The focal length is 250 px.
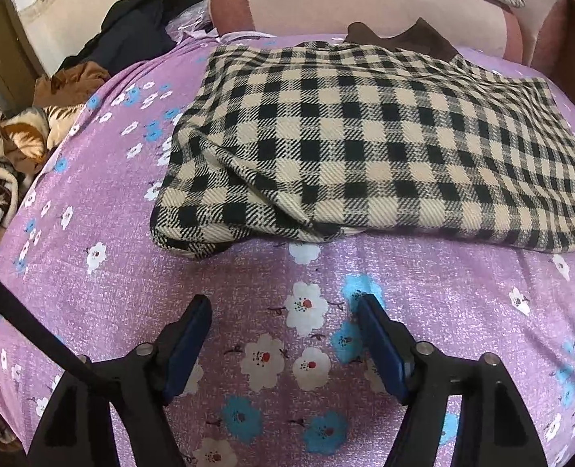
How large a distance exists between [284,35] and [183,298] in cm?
53.4

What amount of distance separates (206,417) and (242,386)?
27 millimetres

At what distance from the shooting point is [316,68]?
0.152 meters

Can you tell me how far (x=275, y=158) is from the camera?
0.446 ft

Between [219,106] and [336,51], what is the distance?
162 mm

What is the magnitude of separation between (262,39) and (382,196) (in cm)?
45.3

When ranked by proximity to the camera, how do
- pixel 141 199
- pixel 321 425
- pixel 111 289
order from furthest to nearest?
pixel 141 199, pixel 111 289, pixel 321 425

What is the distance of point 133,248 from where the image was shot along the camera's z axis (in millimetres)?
152

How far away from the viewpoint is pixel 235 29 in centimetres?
39.7

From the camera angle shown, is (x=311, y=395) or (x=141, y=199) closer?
(x=311, y=395)

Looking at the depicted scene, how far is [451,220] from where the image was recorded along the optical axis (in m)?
0.112

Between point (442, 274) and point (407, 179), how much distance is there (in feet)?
0.186

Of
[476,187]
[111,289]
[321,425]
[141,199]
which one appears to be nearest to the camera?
[321,425]

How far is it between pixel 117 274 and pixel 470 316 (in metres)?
0.221

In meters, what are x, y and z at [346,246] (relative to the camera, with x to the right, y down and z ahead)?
(0.033, 0.007, 0.136)

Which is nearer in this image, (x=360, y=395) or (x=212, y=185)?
(x=360, y=395)

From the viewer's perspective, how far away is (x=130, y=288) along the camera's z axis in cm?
13.6

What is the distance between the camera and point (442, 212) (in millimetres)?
113

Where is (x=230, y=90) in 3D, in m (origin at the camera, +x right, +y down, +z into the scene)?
(-0.043, -0.109, 0.164)

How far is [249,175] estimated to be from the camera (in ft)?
0.426

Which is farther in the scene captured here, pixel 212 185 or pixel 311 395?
pixel 212 185

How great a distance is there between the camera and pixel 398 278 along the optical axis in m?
0.122

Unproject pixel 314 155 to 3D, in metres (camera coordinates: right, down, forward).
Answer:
(0.015, -0.043, 0.134)
